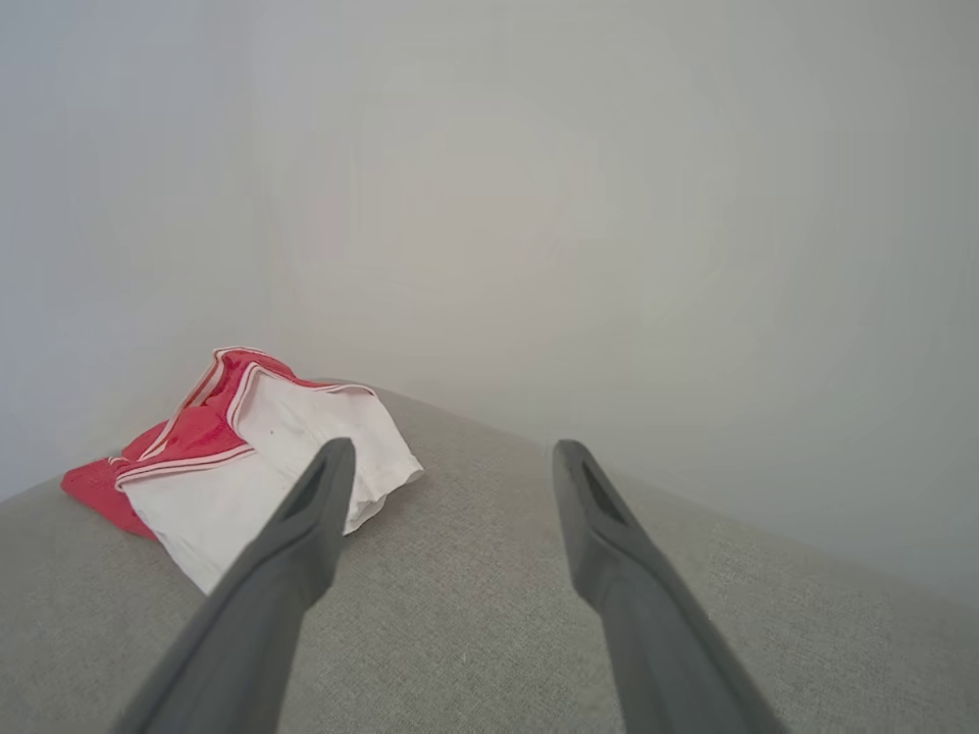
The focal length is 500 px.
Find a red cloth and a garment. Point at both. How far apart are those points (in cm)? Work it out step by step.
Red cloth: at (191, 441), depth ≈ 38.4 cm
Garment: at (191, 490), depth ≈ 31.9 cm
Offset across the image ≈ 4.3 cm
Depth offset = 38.4 - 31.9 = 6.5 cm
Total distance = √(offset across the image² + depth offset²) = √(4.3² + 6.5²) = 7.8 cm
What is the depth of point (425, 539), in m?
0.31
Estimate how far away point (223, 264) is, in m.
0.88
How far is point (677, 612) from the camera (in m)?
0.07
